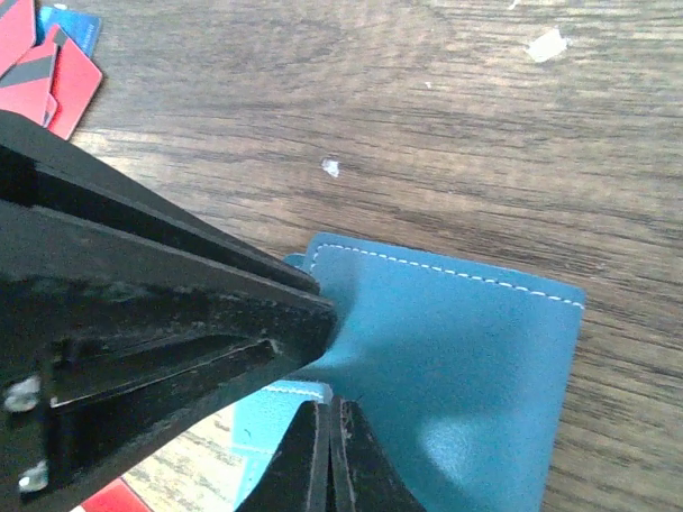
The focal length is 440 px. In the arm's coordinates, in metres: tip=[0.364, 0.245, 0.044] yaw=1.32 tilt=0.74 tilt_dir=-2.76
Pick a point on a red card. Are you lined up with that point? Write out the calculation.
Red card: pixel (2, 34)
Where the gripper would land if it went straight down: (377, 408)
Offset right in the image ≈ -0.210 m
Offset up in the image ≈ 0.178 m
Image right, in the arm's axes = (cos(yaw), sin(yaw)) = (cos(1.32), sin(1.32)) = (0.248, 0.969)
Image up, in the arm's axes = (-sin(yaw), cos(yaw)) = (-0.969, 0.248)
Move = offset right × image right + offset up × image up = -0.210 × (0.248, 0.969) + 0.178 × (-0.969, 0.248) = (-0.225, -0.159) m
New position = tip + move = (0.364, 0.245) + (-0.225, -0.159) = (0.139, 0.086) m
Distance to move = √((-0.225)² + (-0.159)²) = 0.276 m
Lined up (within 0.02 m)? 0.276 ≥ 0.02, so no
